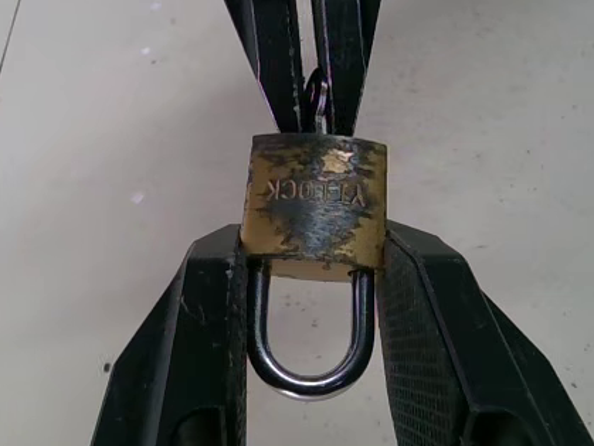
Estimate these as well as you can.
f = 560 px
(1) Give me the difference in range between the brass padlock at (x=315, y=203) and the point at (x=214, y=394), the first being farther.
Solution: The brass padlock at (x=315, y=203) sits 2.5 cm further back.
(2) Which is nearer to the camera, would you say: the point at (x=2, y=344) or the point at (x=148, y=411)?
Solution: The point at (x=148, y=411) is the nearer one.
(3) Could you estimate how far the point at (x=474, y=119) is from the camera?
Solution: The camera is 18.9 cm from the point at (x=474, y=119).
